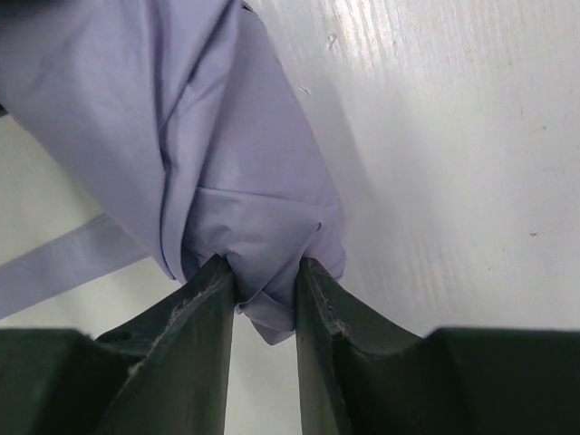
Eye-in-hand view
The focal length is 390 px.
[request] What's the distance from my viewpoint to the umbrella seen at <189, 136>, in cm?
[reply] 12.3
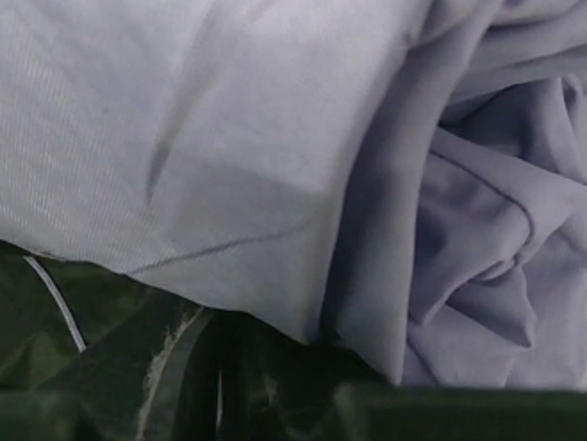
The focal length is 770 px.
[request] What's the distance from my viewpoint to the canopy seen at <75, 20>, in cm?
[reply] 7.3
